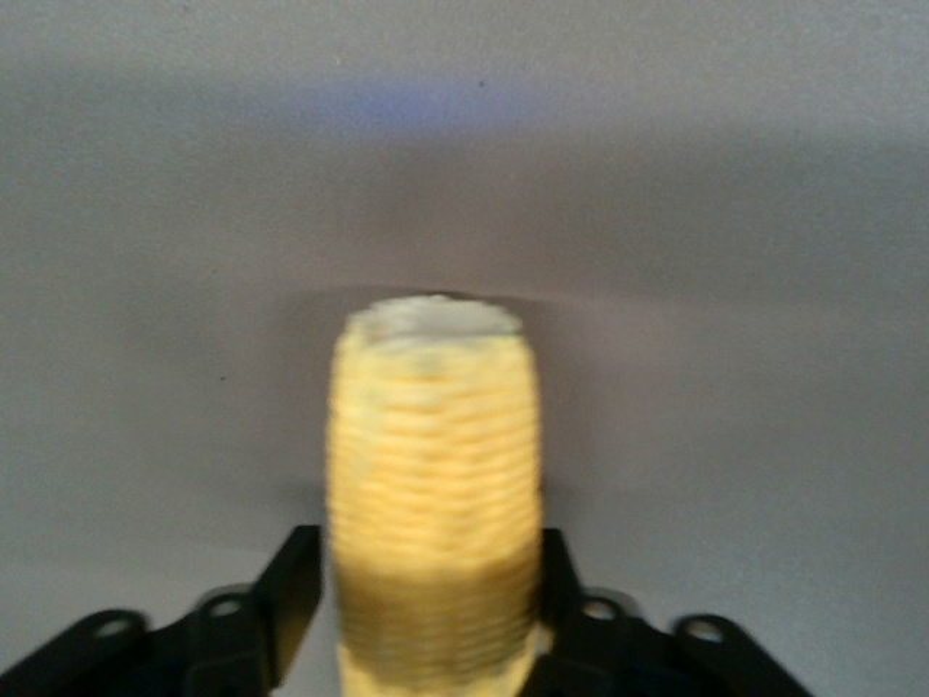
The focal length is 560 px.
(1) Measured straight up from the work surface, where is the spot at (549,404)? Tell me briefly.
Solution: Its height is 0 mm.
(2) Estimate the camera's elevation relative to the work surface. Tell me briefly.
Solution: The camera is at 120 mm.
